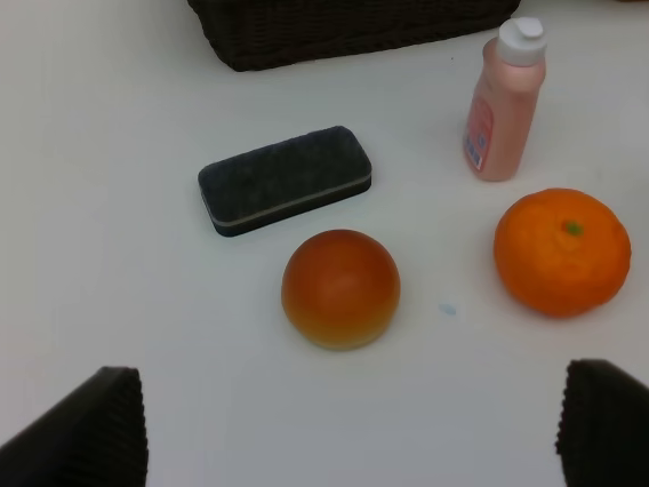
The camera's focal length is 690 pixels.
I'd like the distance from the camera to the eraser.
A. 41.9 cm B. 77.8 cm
A

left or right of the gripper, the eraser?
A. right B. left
B

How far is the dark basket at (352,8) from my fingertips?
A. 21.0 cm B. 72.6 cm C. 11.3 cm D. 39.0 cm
D

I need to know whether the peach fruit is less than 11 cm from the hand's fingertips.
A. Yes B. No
B

